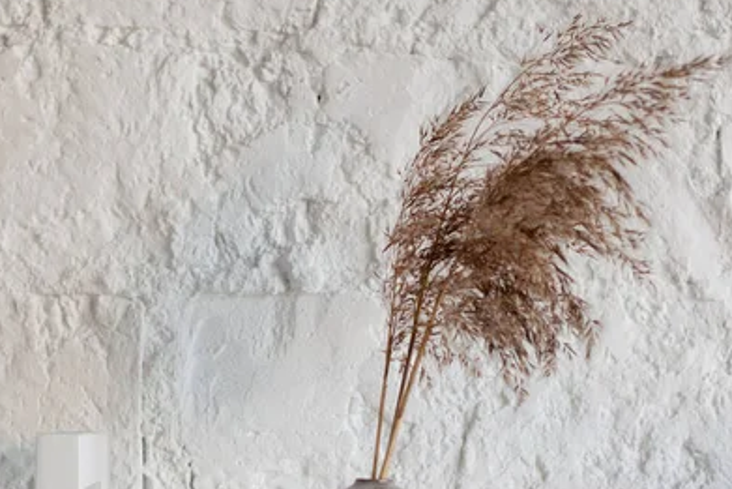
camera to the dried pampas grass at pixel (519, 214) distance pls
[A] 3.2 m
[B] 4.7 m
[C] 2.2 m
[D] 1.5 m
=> [D]
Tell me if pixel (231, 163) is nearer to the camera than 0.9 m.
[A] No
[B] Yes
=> [A]
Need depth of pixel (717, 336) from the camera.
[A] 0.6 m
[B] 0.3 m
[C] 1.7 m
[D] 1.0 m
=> [C]
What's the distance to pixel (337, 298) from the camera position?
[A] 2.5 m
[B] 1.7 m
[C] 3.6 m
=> [B]
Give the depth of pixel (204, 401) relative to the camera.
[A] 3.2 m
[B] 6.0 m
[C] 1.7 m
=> [C]
